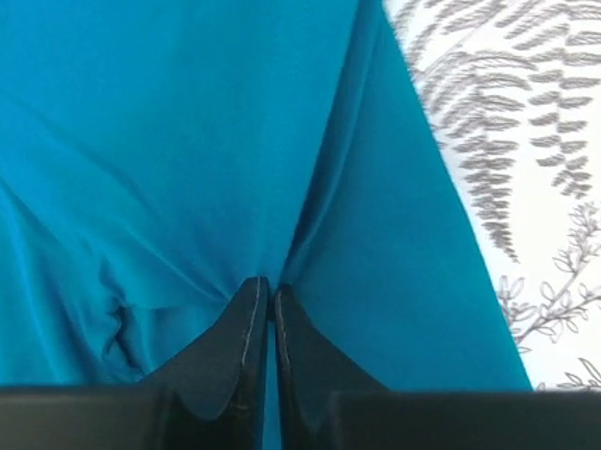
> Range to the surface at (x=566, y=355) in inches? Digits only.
6
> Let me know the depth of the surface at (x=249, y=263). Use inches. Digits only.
6
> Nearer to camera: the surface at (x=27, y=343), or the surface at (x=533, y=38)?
surface at (x=533, y=38)
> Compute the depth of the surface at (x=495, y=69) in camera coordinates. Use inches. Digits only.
5
